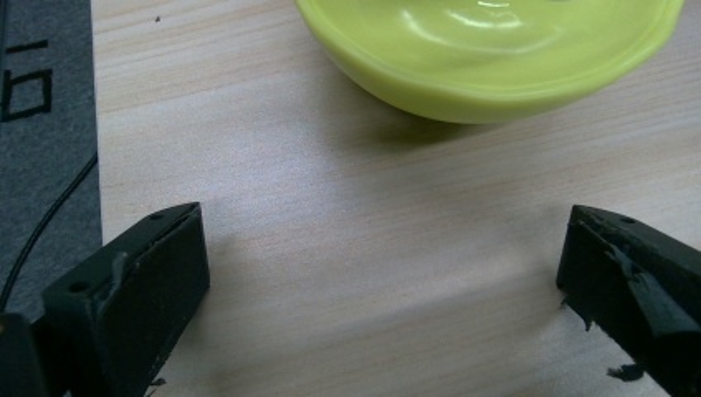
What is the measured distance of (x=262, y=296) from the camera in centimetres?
9.7

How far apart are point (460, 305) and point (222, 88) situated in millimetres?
98

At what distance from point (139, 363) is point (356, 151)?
7.4 cm

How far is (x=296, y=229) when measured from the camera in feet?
0.335

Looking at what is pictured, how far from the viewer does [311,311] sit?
96 millimetres

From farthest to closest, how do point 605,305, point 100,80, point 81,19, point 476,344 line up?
point 81,19, point 100,80, point 476,344, point 605,305

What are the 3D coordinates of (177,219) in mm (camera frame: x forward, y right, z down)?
(79, -38, 4)

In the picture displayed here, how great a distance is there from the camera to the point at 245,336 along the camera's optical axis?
94 millimetres

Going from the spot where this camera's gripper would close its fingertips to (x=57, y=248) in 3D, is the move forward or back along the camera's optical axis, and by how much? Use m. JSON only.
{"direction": "forward", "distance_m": 0.611}

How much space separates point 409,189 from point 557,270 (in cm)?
4.6

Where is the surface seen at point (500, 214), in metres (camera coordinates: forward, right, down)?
(0.103, 0.043, 0.004)

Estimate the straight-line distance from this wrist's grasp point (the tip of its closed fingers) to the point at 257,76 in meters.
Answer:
0.062

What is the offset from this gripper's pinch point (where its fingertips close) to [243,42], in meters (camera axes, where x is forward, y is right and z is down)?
(0.007, -0.046, -0.060)

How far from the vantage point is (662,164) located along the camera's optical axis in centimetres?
10.7

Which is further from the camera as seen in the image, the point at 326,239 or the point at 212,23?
the point at 212,23

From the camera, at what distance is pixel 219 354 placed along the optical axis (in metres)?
0.093

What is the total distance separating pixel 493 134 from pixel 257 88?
0.249ft

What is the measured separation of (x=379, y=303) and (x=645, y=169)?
0.089 m

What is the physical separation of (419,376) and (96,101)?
12.8cm

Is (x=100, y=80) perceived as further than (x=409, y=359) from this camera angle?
Yes

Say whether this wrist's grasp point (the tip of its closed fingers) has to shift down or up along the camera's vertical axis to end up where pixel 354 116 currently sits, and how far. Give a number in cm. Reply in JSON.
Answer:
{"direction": "up", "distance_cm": 3.3}

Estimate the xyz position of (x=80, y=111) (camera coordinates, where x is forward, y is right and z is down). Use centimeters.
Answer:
(81.6, -62.1, -20.0)

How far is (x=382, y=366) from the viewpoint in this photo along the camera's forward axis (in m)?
0.092

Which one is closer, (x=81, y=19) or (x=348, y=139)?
(x=348, y=139)

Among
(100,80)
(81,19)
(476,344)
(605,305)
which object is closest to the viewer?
(605,305)

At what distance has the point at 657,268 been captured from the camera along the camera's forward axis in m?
0.063

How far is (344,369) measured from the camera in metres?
0.092
